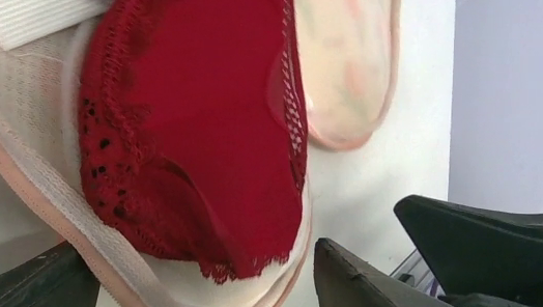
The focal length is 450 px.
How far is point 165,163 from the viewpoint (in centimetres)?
14.5

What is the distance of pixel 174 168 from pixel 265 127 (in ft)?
0.157

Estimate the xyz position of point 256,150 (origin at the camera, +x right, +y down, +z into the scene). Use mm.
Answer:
(-6, -1, 179)

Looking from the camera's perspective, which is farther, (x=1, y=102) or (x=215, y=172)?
(x=215, y=172)

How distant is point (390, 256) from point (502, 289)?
199 millimetres

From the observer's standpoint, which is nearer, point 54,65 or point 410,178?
point 54,65

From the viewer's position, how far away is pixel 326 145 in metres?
0.322

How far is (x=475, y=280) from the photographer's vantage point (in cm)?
25.0

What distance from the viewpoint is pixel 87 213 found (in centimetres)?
12.9

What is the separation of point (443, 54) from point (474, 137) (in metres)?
0.142

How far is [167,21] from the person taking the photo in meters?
0.147

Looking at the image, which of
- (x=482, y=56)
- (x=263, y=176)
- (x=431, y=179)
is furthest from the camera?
(x=482, y=56)

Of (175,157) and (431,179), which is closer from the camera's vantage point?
(175,157)

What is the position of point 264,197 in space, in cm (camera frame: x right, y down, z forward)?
(-0.3, 1.8, 18.5)

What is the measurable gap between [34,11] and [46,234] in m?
0.077

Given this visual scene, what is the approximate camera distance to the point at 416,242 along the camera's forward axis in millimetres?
244

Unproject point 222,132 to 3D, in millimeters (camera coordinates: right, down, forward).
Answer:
(-18, -8, 164)

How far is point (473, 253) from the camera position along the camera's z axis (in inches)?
9.64

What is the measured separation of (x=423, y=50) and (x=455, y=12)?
16.3 centimetres

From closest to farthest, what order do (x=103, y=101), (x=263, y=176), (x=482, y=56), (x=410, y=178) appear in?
(x=103, y=101)
(x=263, y=176)
(x=410, y=178)
(x=482, y=56)

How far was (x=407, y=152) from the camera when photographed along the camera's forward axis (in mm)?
462

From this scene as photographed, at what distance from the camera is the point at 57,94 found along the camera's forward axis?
5.85 inches

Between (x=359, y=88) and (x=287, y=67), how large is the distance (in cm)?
18.5
